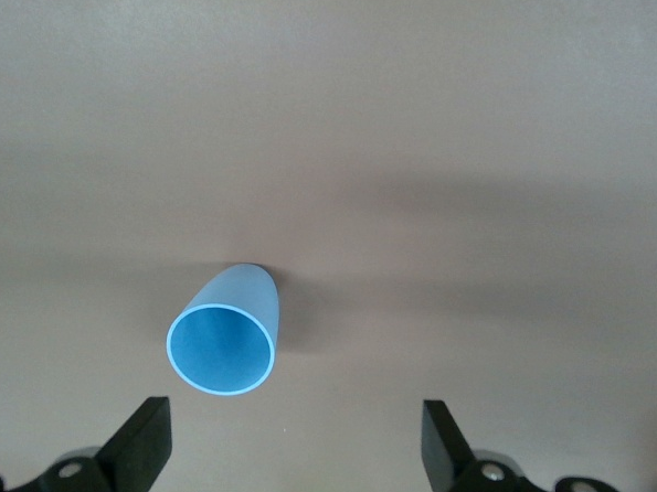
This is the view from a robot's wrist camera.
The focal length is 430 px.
Input: I want the one farther from the camera, pixel (602, 54) or pixel (283, 328). Return JSON.
Output: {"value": "pixel (283, 328)"}
Input: State how much farther from the camera pixel (387, 466) is than pixel (420, 130). In mm, please. Return JSON.
Output: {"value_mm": 130}
Input: From the camera, how far is pixel (567, 6) (mm)? Return JSON.
Output: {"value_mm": 320}
Input: Pixel (313, 398) or pixel (628, 172): which one is nearer the camera? Return JSON.
Output: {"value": "pixel (628, 172)"}
Input: Give me the direct distance from pixel (313, 398) to pixel (283, 328). In mm, please. Return JSON.
Output: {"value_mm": 91}
Input: What distance separates pixel (628, 172) from pixel (387, 466) (mm)? Return JSON.
Output: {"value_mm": 387}
Input: how far pixel (420, 130) from pixel (602, 54)
In mm, please. Return JSON.
Output: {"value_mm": 149}
